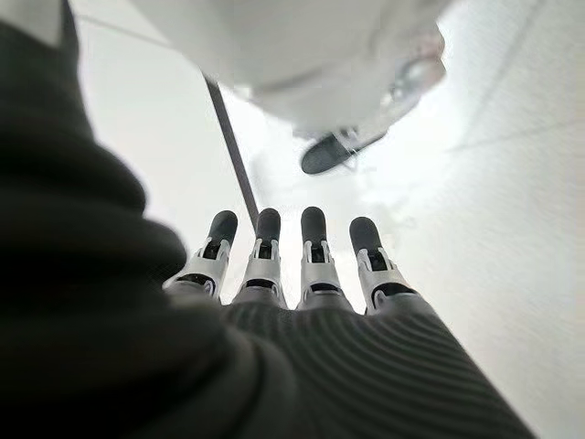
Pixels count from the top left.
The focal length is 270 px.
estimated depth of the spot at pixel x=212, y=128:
52.7 cm
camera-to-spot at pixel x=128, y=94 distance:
36.3 cm
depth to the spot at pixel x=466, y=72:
49.8 cm
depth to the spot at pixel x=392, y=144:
56.5 cm
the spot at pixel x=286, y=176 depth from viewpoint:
62.3 cm
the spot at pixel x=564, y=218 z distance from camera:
52.3 cm
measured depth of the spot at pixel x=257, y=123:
60.3 cm
